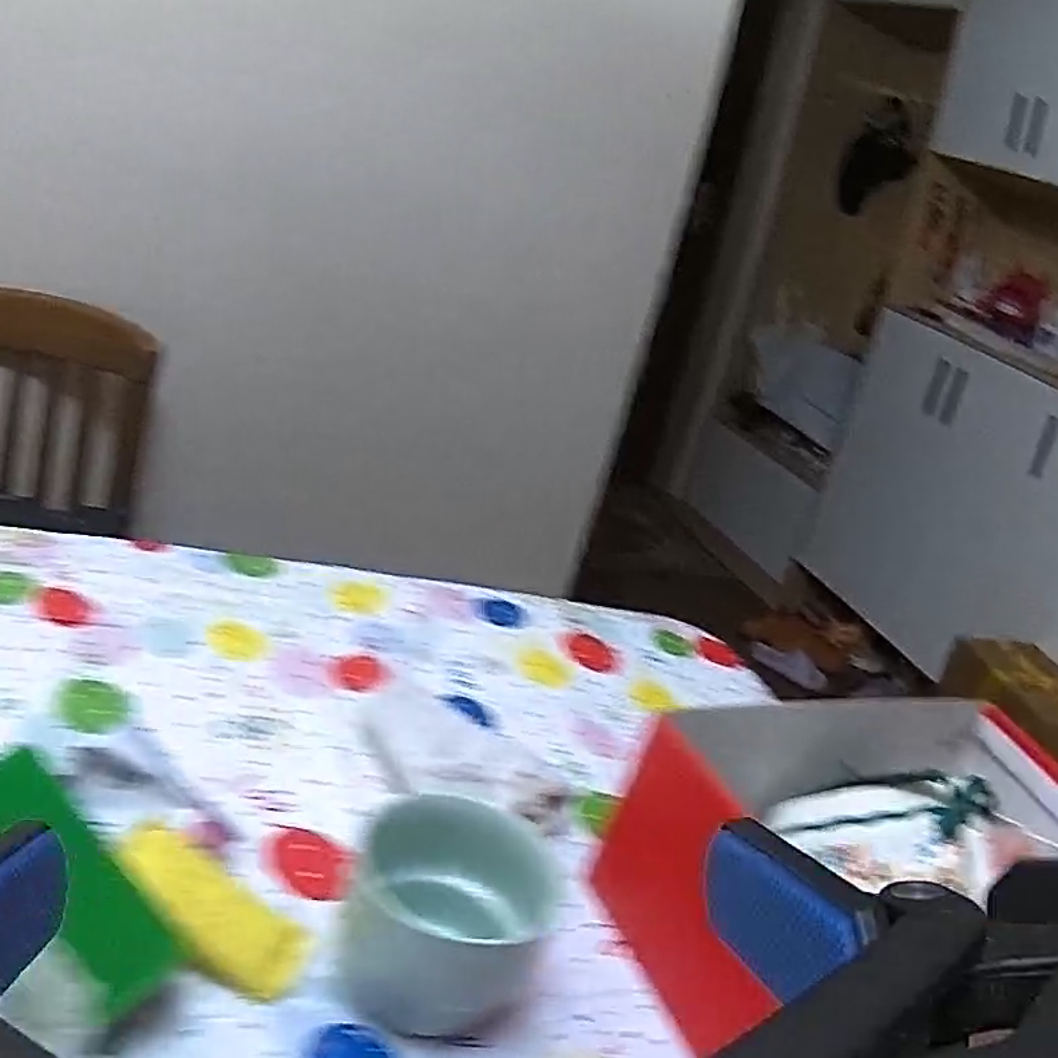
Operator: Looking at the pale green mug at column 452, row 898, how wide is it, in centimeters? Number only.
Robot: 7.6
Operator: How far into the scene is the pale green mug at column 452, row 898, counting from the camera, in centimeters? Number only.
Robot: 43.3
